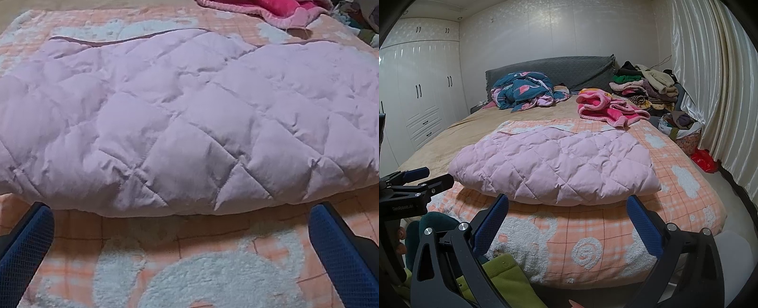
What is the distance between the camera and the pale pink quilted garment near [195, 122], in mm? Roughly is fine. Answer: 295 mm.
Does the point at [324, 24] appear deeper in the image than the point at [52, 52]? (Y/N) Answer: Y.
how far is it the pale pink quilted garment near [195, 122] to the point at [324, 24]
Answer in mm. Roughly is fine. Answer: 780 mm.
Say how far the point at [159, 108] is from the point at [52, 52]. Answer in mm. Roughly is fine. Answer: 212 mm.
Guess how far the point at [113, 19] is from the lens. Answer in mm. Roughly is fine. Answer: 735 mm.
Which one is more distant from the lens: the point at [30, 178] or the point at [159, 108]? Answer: The point at [159, 108].
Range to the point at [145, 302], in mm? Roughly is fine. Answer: 273 mm.
